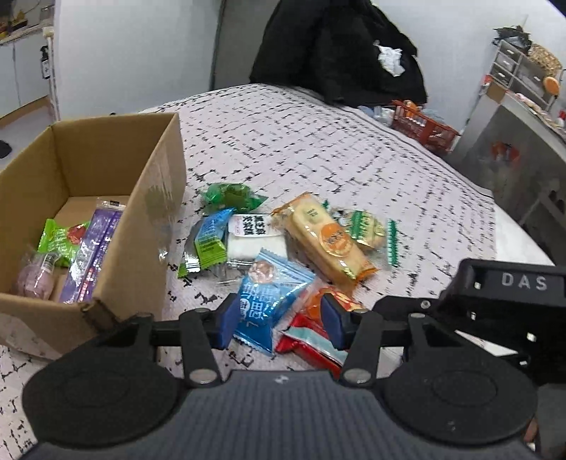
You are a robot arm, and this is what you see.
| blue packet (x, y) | (269, 305) |
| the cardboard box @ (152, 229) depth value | 5.7 inches |
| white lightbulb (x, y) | White lightbulb not visible |
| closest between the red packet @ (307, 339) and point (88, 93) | The red packet @ (307, 339) |
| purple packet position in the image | (96, 247) |
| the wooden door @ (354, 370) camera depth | Can't see any wooden door |
